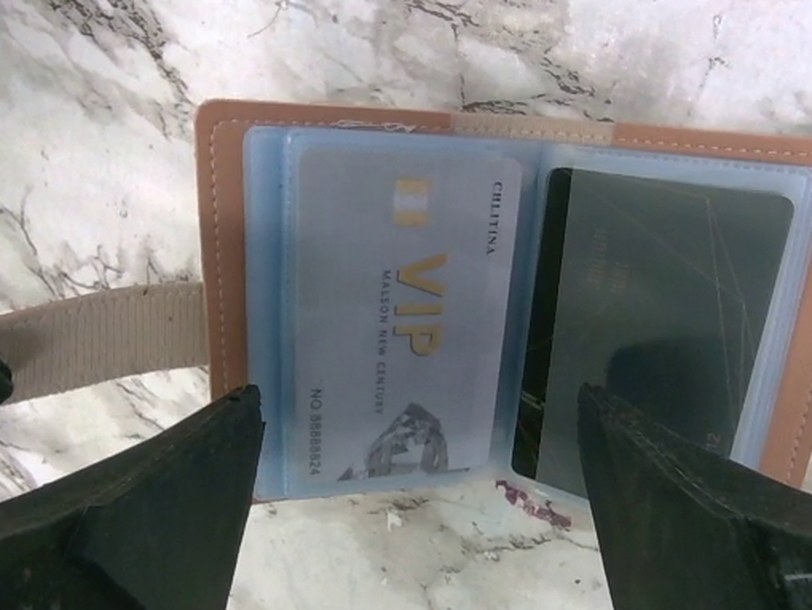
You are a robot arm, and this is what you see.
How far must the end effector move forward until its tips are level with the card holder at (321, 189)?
Estimated 2.8 cm.
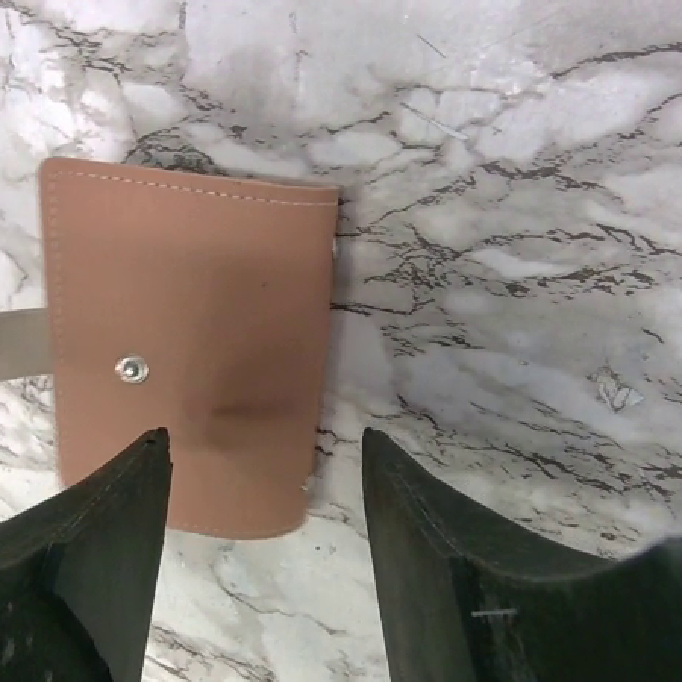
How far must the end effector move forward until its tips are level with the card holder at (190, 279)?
Estimated 3.3 cm.
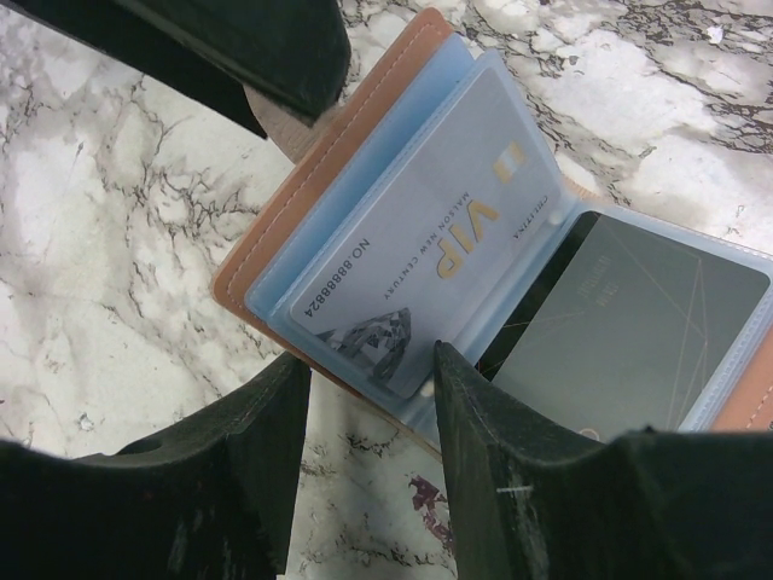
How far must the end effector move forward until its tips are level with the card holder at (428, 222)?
Estimated 1.6 cm.
